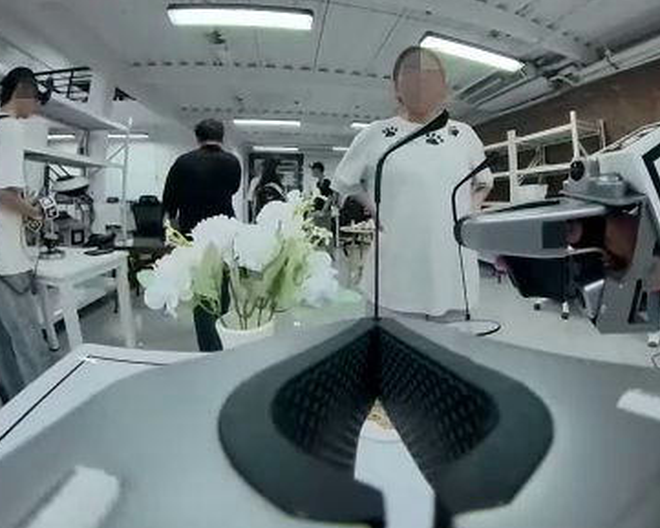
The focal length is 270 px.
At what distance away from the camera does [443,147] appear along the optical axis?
74.5cm

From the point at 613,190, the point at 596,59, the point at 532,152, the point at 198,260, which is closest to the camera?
the point at 613,190

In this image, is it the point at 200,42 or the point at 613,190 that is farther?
the point at 200,42

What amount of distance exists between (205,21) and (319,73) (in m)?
2.02

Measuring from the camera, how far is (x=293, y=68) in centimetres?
315.5

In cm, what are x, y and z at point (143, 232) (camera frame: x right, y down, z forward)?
(-274.3, -31.3, 376.0)

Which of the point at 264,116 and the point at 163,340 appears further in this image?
the point at 264,116

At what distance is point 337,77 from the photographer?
3272 millimetres

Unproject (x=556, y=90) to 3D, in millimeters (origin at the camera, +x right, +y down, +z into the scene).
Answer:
(3144, -2224, 2474)

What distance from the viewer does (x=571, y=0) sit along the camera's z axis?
44.05 inches

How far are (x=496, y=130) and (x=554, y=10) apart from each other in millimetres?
2604

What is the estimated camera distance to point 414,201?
789 mm

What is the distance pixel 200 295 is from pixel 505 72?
412.2cm

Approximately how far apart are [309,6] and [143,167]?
4.31m

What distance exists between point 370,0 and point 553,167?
9.125 feet

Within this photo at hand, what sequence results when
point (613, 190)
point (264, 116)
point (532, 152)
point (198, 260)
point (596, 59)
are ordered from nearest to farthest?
point (613, 190)
point (198, 260)
point (596, 59)
point (532, 152)
point (264, 116)

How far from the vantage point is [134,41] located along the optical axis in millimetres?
2204

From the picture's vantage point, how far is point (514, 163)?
117.36 inches

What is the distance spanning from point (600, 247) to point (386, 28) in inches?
122.50

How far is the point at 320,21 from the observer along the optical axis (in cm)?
204.1

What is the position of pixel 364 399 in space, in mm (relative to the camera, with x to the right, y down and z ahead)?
(13, 55, 111)

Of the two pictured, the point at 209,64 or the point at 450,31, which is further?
the point at 209,64

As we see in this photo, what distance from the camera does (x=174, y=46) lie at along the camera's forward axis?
2.47 metres
